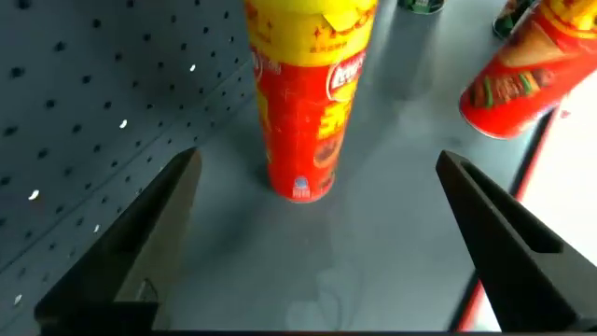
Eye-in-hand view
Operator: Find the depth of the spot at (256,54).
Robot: 159 millimeters
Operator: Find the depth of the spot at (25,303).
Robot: 241 millimeters
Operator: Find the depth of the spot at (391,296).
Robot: 258 millimeters
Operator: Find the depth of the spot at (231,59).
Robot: 295 millimeters
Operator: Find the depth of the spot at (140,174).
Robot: 271 millimeters
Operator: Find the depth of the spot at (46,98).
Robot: 177 millimeters
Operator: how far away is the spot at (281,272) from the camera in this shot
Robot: 271 millimeters
